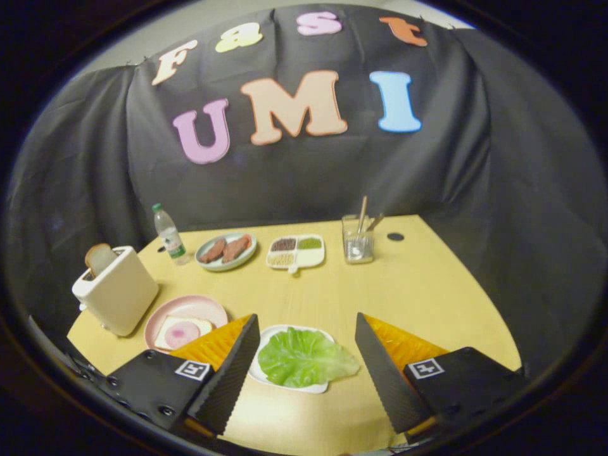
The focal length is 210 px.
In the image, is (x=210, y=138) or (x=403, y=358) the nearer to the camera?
(x=403, y=358)

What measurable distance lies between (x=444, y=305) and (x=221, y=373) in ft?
1.485

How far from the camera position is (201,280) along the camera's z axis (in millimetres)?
520

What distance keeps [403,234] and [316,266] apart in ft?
1.142

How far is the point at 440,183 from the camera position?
72.7 cm

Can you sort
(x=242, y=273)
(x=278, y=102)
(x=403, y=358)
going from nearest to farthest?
(x=403, y=358) < (x=242, y=273) < (x=278, y=102)

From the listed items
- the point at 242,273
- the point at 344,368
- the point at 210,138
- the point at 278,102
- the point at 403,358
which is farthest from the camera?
the point at 210,138

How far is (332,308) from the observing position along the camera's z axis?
1.283 feet

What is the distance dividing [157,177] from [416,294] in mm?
1188

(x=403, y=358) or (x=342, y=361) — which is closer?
(x=403, y=358)

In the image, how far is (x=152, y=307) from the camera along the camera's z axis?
0.405 m

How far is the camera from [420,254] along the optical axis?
0.536m

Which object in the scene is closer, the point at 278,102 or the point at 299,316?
the point at 299,316

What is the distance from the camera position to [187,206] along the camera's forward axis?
90.9cm

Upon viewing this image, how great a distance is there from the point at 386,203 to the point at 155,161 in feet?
3.695

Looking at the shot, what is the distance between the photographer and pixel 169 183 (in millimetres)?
856

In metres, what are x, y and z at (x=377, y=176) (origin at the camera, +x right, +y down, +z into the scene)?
(0.294, -0.241, 0.777)

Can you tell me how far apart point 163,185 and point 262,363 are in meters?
1.012

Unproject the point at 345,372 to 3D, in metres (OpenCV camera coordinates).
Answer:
(0.061, 0.253, 0.239)

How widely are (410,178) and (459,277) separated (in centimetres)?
49.5

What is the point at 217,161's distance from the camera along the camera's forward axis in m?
0.809

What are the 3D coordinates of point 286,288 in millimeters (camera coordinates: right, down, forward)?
(-42, 161, 466)

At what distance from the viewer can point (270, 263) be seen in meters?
0.540
